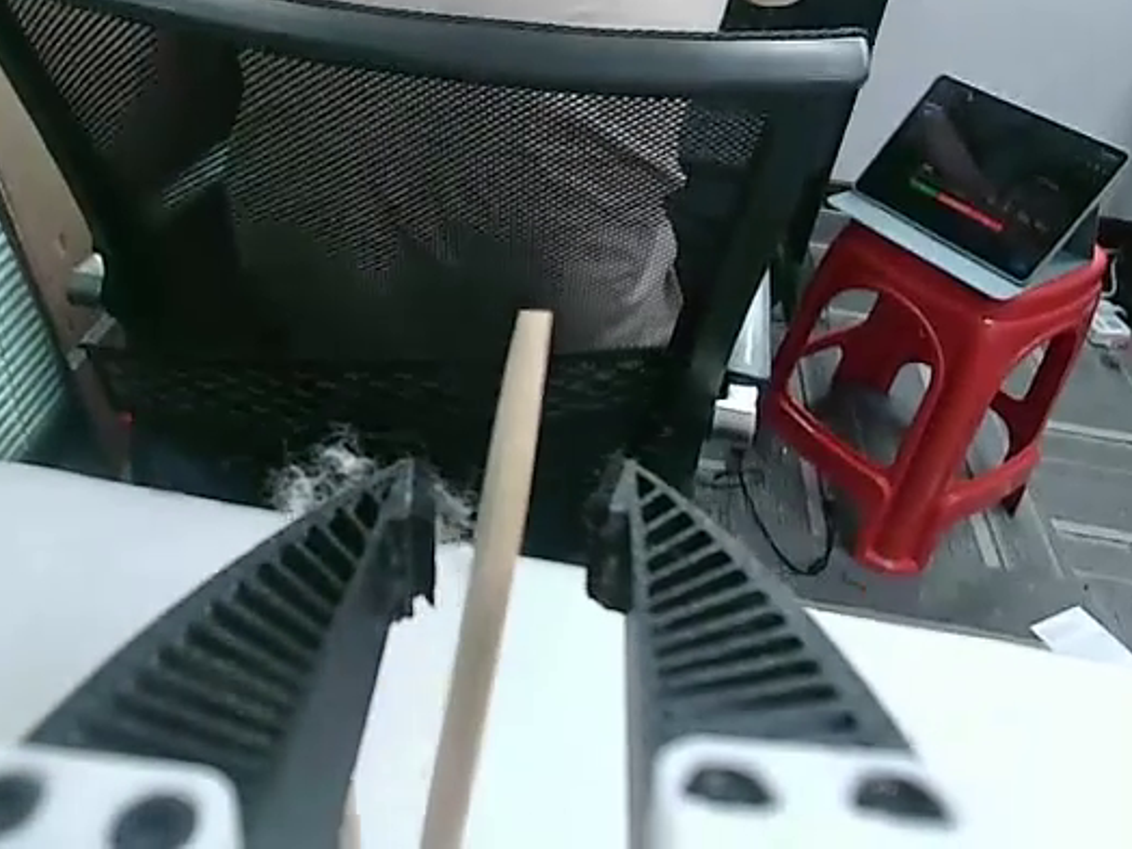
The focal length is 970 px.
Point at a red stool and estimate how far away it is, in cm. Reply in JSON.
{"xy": [927, 318], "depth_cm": 120.3}
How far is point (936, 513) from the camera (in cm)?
129.3
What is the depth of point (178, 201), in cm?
69.1
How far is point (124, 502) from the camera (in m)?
0.428
